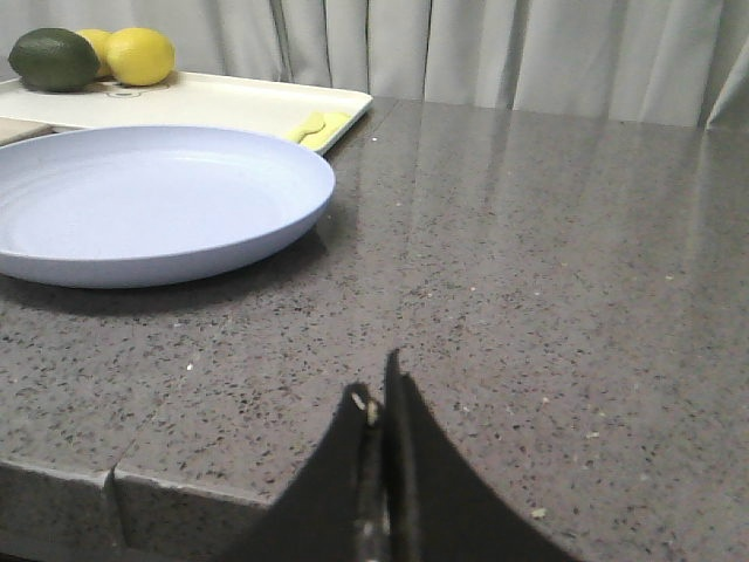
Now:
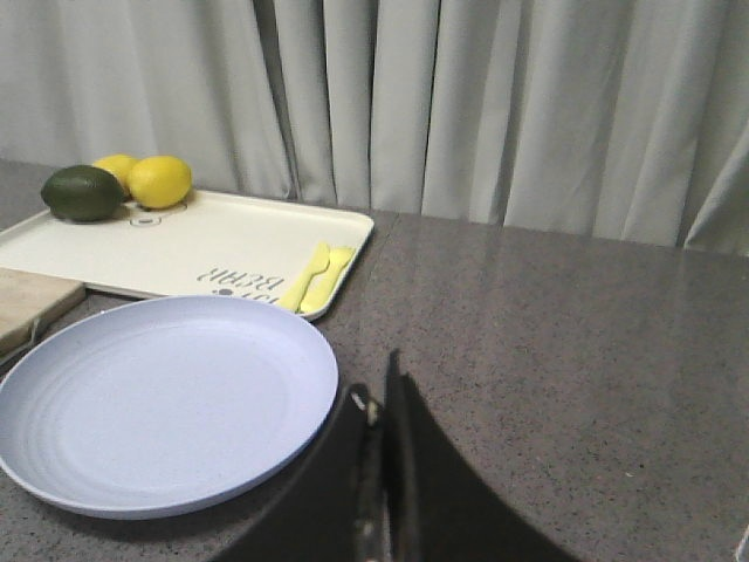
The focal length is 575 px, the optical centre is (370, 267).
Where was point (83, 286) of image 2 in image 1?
[49, 128]
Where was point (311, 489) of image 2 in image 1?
on the gripper
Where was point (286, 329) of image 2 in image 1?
[278, 159]
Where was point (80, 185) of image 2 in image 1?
[50, 46]
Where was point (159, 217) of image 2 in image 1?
[139, 92]
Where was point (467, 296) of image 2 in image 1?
[476, 155]
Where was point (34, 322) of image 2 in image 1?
out of view
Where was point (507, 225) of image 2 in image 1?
[516, 109]
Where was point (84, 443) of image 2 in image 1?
[42, 238]
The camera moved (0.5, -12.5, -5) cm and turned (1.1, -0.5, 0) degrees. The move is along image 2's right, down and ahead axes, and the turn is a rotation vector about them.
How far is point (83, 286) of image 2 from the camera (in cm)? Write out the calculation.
In image 1: (49, 128)
Lens distortion: small
Corrected for the turn = (49, 128) rotated by (-1.1, 0.5, 0) degrees = (57, 140)
Parallax in y = 140 - 286 = -146 px
Pixels from centre = 140 - 267 = -127 px
Depth = (focal length × move down - pixels from centre × move ahead) / parallax = (575 × (-12.5) - (-127) × (-5)) / (-146) = (-7187.5 - 635) / (-146) = -7822.5 / (-146) = 53.6 cm
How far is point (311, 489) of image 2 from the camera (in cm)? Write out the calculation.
In image 1: it moves with the camera, so can't triangulate
Depth by eye ≈ 7.6 cm
